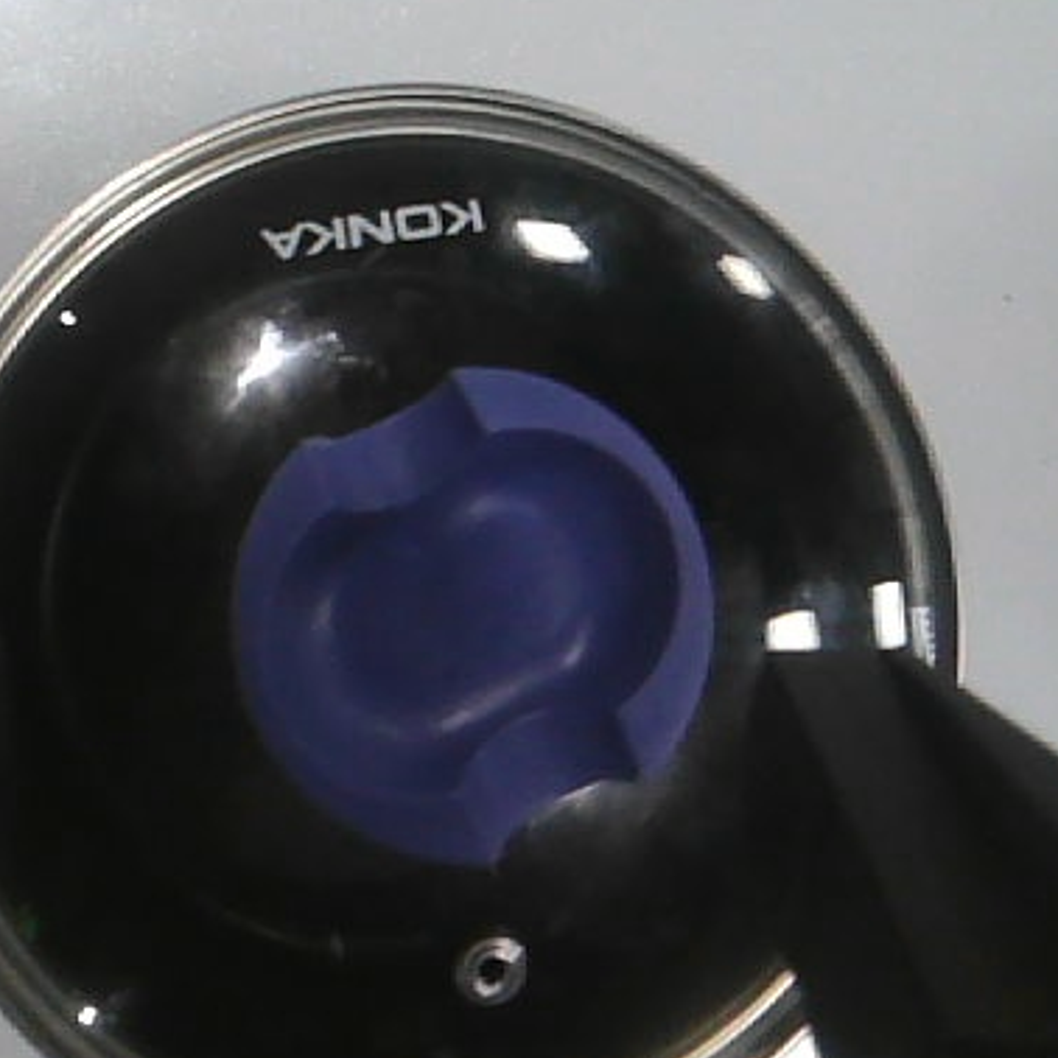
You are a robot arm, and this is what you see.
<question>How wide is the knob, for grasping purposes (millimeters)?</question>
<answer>61 mm</answer>
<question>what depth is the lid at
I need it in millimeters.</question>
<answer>217 mm</answer>
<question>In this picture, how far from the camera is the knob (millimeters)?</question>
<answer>177 mm</answer>
